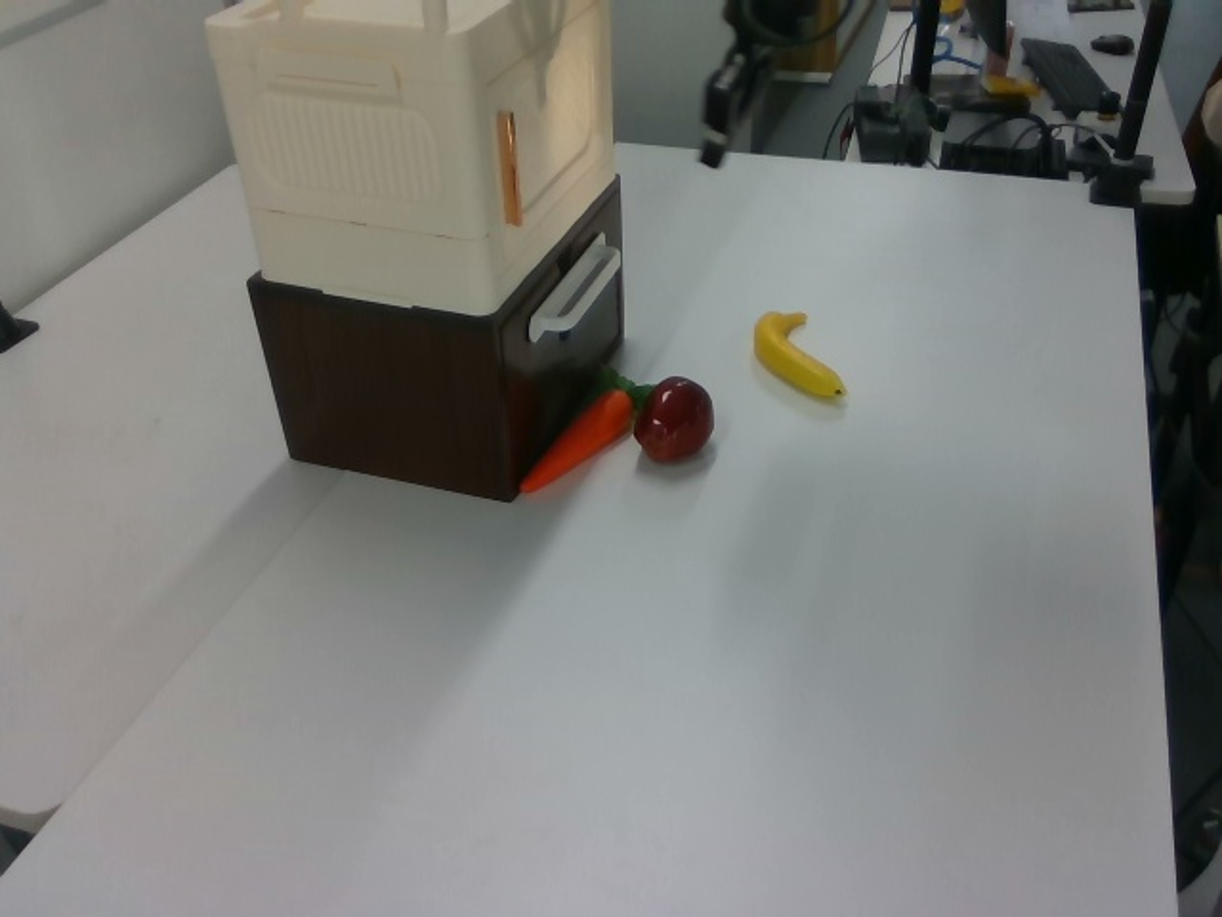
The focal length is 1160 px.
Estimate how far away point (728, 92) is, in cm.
99.0
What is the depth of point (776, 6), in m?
0.965
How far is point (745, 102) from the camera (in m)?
1.033
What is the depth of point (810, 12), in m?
0.983
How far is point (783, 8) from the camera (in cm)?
96.6
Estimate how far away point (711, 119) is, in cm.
103.8
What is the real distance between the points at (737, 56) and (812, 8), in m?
0.072
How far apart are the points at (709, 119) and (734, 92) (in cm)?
5.4
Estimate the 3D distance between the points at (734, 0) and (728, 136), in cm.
12.2
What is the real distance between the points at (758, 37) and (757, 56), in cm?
2.2
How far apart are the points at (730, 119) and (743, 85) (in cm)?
3.1
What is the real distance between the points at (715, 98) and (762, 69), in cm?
5.0
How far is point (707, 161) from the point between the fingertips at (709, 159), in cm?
0.7
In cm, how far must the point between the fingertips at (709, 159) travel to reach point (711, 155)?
1.8
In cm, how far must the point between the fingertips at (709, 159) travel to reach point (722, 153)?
1.9
